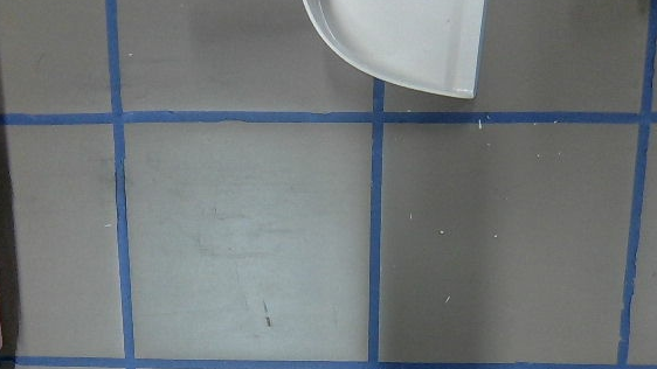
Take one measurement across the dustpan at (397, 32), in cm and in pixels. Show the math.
Actual size ≈ 14.3 cm
Edges: (318, 32), (481, 32)
Size in the image = 481 − 318 = 163 px
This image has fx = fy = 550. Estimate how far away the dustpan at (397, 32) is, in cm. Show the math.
Depth = focal length × actual size / size in the image = 550 × 14.3 / 163 = 48.3 cm
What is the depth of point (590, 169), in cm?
49.7
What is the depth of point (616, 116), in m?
0.489
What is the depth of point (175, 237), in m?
0.518
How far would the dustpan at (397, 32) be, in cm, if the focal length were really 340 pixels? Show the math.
Depth = focal length × actual size / size in the image = 340 × 14.3 / 163 = 29.8 cm
